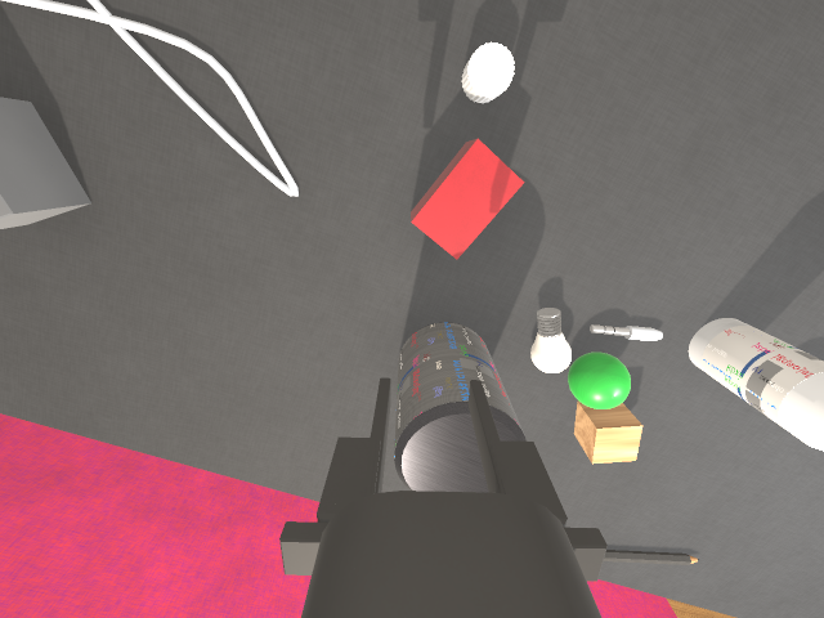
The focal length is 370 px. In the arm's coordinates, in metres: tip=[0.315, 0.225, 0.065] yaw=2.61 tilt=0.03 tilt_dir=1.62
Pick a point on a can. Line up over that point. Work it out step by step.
Can: pixel (443, 410)
Going straight down, the gripper lands at: (421, 303)
Offset right in the picture ~ 0.008 m
Offset up in the picture ~ -0.017 m
Picture right, in the arm's axes = (cos(yaw), sin(yaw)) = (cos(2.61), sin(2.61)) = (-0.862, 0.507)
Picture up, in the arm's axes = (-sin(yaw), cos(yaw)) = (-0.507, -0.862)
Move = offset right * picture right + offset up * picture up = 0.008 * (-0.862, 0.507) + (-0.017) * (-0.507, -0.862) = (0.002, 0.019) m
Goal = tip + move = (0.315, 0.225) + (0.002, 0.019) = (0.317, 0.244) m
Distance to move = sqrt(0.002**2 + 0.019**2) = 0.019 m
Lined up already (within 0.02 m)? 0.019 < 0.02, so yes
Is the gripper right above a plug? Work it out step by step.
Plug: pixel (628, 332)
Going straight down, the gripper lands at: (421, 303)
Offset right in the picture ~ 0.161 m
Offset up in the picture ~ -0.018 m
Picture right, in the arm's axes = (cos(yaw), sin(yaw)) = (cos(2.61), sin(2.61)) = (-0.862, 0.507)
Picture up, in the arm's axes = (-sin(yaw), cos(yaw)) = (-0.507, -0.862)
Move = offset right * picture right + offset up * picture up = 0.161 * (-0.862, 0.507) + (-0.018) * (-0.507, -0.862) = (-0.130, 0.097) m
Goal = tip + move = (0.315, 0.225) + (-0.130, 0.097) = (0.185, 0.322) m
Distance to move = sqrt((-0.130)**2 + 0.097**2) = 0.162 m
Lined up (within 0.02 m)? 0.162 >= 0.02, so no
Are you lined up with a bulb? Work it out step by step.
Bulb: pixel (550, 343)
Going straight down, the gripper lands at: (421, 303)
Offset right in the picture ~ 0.094 m
Offset up in the picture ~ -0.020 m
Picture right, in the arm's axes = (cos(yaw), sin(yaw)) = (cos(2.61), sin(2.61)) = (-0.862, 0.507)
Picture up, in the arm's axes = (-sin(yaw), cos(yaw)) = (-0.507, -0.862)
Move = offset right * picture right + offset up * picture up = 0.094 * (-0.862, 0.507) + (-0.020) * (-0.507, -0.862) = (-0.071, 0.065) m
Goal = tip + move = (0.315, 0.225) + (-0.071, 0.065) = (0.244, 0.290) m
Distance to move = sqrt((-0.071)**2 + 0.065**2) = 0.096 m
Lined up (within 0.02 m)? 0.096 >= 0.02, so no
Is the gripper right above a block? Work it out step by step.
Block: pixel (465, 197)
Going straight down, the gripper lands at: (421, 303)
Offset right in the picture ~ 0.021 m
Offset up in the picture ~ 0.083 m
Picture right, in the arm's axes = (cos(yaw), sin(yaw)) = (cos(2.61), sin(2.61)) = (-0.862, 0.507)
Picture up, in the arm's axes = (-sin(yaw), cos(yaw)) = (-0.507, -0.862)
Move = offset right * picture right + offset up * picture up = 0.021 * (-0.862, 0.507) + 0.083 * (-0.507, -0.862) = (-0.060, -0.061) m
Goal = tip + move = (0.315, 0.225) + (-0.060, -0.061) = (0.255, 0.164) m
Distance to move = sqrt((-0.060)**2 + (-0.061)**2) = 0.086 m
Lined up (within 0.02 m)? 0.086 >= 0.02, so no
